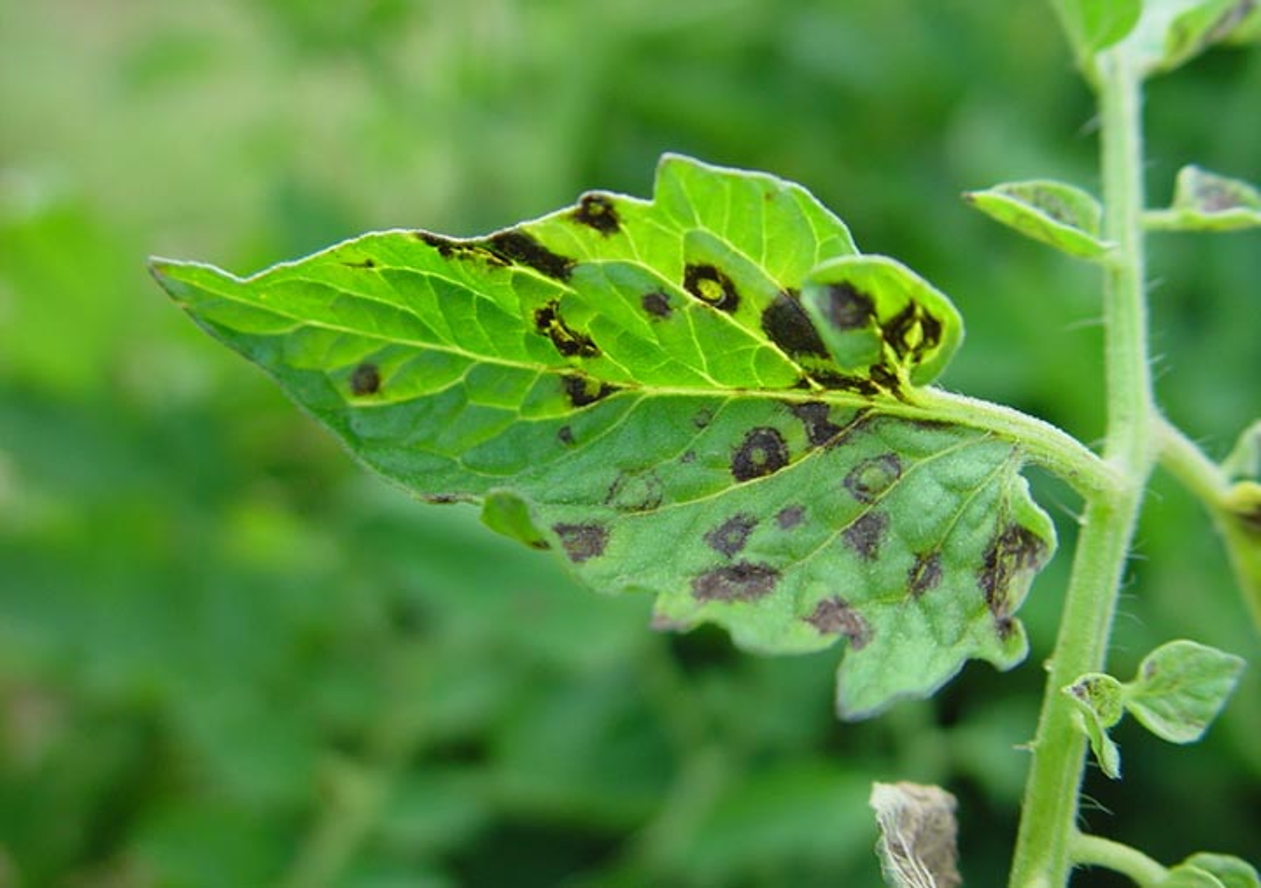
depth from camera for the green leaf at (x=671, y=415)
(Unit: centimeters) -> Around 15.0 centimeters
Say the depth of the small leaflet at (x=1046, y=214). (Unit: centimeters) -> Around 16.0 centimeters
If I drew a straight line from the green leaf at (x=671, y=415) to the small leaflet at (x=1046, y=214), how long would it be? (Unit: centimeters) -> Around 3.2 centimeters
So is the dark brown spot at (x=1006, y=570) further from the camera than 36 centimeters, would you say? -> No
